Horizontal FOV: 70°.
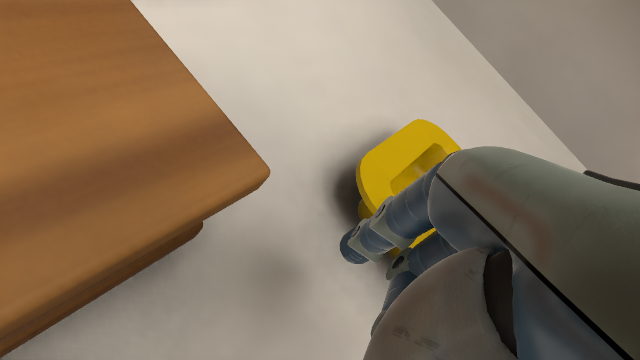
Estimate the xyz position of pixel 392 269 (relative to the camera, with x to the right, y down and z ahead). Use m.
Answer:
(0.024, 0.030, 0.152)

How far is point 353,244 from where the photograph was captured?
0.17 m

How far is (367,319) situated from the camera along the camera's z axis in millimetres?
232

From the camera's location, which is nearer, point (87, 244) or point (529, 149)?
point (87, 244)

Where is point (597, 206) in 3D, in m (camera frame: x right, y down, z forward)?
(0.039, 0.004, 0.065)

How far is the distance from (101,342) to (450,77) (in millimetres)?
422

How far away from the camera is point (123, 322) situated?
6.51 inches

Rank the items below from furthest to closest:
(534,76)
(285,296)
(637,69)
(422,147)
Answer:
1. (534,76)
2. (637,69)
3. (422,147)
4. (285,296)

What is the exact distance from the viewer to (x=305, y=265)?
0.23m

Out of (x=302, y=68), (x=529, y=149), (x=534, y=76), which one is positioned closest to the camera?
(x=302, y=68)

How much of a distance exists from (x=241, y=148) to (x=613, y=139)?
708mm

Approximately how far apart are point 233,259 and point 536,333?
0.528 feet

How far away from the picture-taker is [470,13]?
722 mm

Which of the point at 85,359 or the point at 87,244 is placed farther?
the point at 85,359

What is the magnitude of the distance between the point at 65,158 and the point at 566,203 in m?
0.11

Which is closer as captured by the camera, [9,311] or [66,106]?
[9,311]

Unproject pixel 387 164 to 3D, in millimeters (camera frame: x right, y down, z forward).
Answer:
(39, -9, 265)

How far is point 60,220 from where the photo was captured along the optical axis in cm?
10.0

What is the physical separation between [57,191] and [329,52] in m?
0.29

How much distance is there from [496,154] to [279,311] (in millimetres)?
134

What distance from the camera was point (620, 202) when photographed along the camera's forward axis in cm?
6.5

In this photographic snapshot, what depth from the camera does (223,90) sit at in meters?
0.27

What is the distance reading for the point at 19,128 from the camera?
107 millimetres
